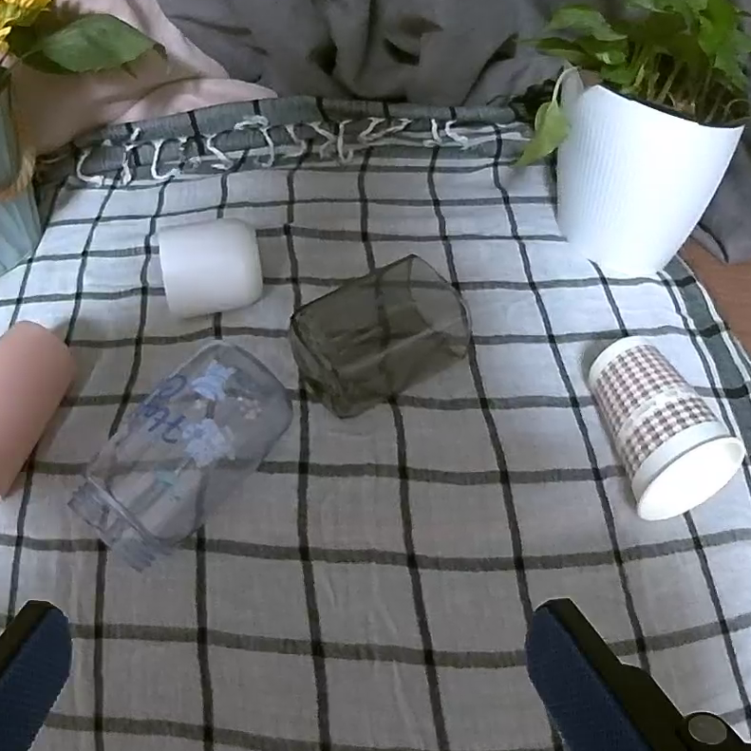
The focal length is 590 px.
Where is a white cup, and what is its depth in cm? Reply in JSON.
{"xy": [212, 266], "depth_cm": 36.9}
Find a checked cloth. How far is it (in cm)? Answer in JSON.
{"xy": [296, 733], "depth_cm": 26.4}
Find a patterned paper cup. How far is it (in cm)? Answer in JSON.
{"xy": [676, 450], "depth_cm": 25.3}
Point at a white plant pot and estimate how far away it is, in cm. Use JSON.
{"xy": [639, 171], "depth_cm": 31.5}
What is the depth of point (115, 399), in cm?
38.4
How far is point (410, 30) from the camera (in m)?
0.399
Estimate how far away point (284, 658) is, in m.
0.285
